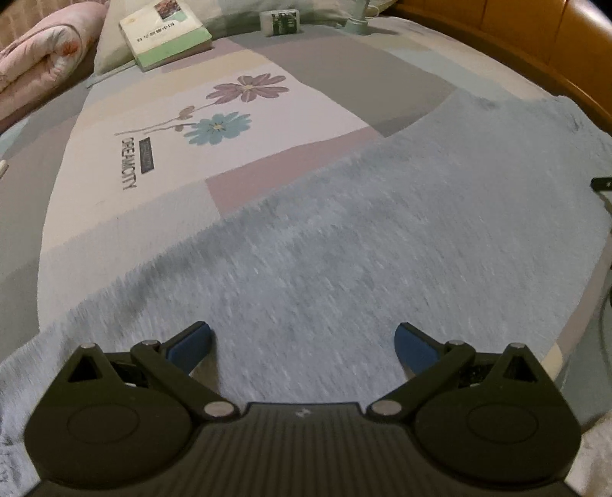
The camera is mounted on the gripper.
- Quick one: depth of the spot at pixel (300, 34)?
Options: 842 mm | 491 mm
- 491 mm
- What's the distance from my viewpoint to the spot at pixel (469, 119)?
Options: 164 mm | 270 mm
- 270 mm
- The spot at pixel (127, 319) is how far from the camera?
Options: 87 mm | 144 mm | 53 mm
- 144 mm
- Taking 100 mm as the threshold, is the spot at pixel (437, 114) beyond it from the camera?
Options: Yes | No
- Yes
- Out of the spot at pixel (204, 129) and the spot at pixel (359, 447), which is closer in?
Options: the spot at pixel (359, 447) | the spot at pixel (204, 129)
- the spot at pixel (359, 447)
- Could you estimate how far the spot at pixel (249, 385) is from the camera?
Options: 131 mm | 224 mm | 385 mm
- 131 mm
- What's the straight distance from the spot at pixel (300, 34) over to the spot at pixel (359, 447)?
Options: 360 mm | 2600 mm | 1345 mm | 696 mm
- 696 mm
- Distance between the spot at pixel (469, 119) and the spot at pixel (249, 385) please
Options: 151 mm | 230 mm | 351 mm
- 351 mm
